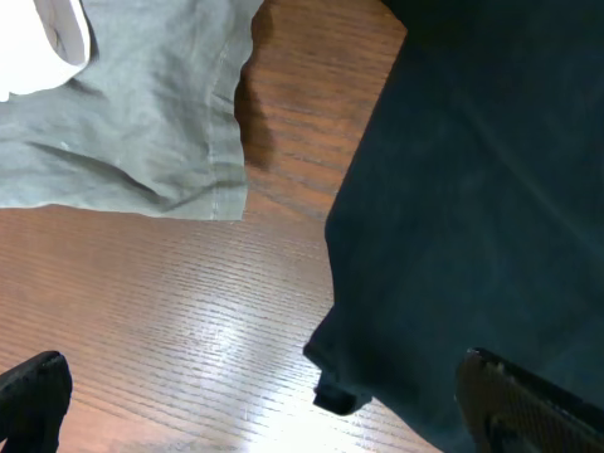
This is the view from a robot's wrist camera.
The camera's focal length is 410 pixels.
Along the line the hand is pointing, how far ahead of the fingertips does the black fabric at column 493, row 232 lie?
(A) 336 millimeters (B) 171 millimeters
B

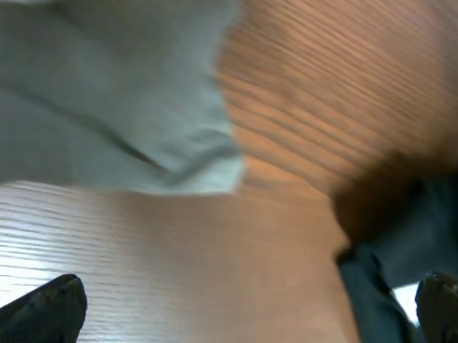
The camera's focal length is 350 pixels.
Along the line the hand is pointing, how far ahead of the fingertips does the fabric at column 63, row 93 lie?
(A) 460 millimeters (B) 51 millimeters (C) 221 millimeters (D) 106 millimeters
B

